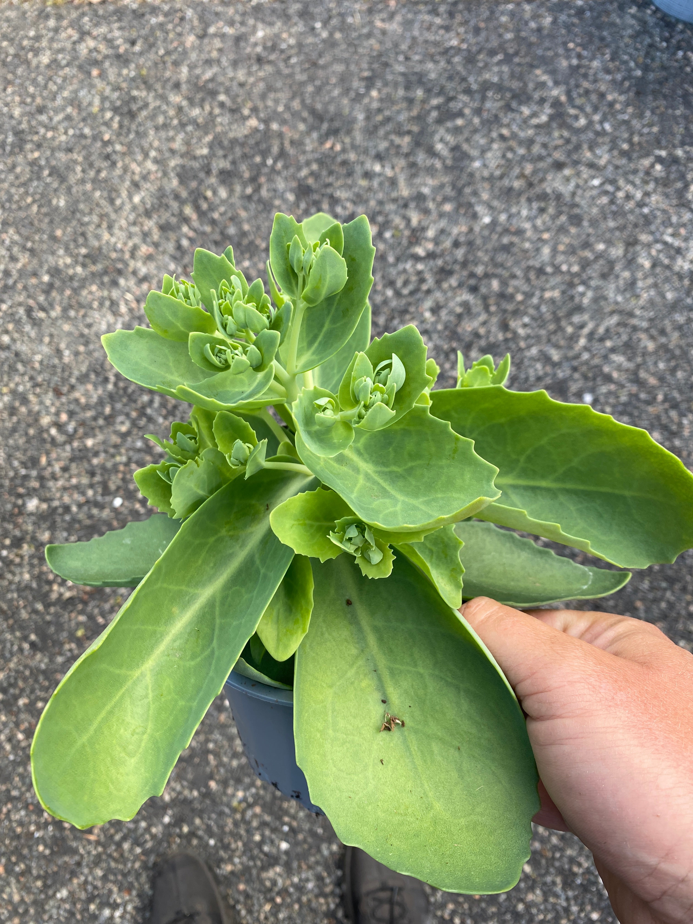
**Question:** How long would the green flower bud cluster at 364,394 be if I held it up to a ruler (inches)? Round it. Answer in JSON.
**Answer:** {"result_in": 1}

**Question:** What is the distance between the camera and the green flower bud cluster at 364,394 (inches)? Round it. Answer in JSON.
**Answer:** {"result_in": 10}

